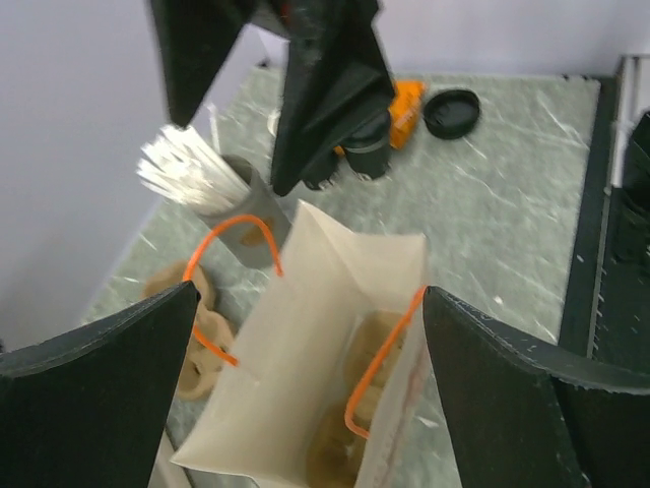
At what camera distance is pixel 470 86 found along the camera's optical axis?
0.718 metres

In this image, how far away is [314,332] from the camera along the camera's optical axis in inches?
15.56

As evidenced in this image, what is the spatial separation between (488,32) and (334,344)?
61.6 centimetres

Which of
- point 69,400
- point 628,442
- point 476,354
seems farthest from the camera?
point 476,354

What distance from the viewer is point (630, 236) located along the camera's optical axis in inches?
19.76

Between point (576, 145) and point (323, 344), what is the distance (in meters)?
0.495

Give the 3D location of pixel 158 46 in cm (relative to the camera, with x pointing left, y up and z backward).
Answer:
(9.0, 10.9, -21.5)

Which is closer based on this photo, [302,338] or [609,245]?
[302,338]

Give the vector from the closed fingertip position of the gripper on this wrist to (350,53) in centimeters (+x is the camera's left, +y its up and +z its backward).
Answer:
(-1.8, 10.4, -2.8)

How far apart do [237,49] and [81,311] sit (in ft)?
2.041

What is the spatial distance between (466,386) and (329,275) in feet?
0.936

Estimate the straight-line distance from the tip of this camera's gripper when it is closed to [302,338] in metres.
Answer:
0.234

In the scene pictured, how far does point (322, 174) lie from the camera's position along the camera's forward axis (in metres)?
0.636

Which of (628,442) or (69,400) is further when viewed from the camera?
(69,400)

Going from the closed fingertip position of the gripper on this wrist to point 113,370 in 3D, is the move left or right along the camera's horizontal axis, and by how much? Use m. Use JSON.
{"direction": "left", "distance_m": 0.043}

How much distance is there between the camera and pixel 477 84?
28.20 inches

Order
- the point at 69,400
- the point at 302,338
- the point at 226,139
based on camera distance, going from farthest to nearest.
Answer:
the point at 226,139 → the point at 302,338 → the point at 69,400

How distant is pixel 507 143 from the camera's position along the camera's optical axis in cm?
63.3

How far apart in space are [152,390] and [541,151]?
0.655 metres

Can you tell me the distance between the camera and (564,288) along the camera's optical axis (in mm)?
500

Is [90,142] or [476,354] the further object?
[90,142]

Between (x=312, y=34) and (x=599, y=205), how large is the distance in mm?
553

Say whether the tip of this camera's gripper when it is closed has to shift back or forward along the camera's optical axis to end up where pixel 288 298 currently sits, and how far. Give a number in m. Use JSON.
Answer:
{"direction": "forward", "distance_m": 0.188}

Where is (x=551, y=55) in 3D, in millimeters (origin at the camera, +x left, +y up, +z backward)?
(-402, 337, -693)

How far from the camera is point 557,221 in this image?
54.6cm

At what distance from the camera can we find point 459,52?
2.463 ft

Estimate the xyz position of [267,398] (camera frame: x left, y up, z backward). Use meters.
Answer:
(0.048, -0.129, -0.339)
